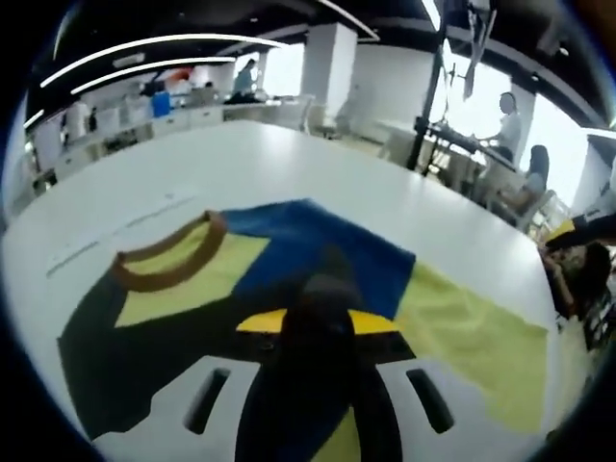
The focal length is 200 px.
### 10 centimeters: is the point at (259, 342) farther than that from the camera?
no

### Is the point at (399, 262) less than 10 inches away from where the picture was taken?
yes

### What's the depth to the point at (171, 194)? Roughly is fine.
The point at (171, 194) sits about 25 centimeters away.

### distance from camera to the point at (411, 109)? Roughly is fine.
Estimated at 335 centimeters.

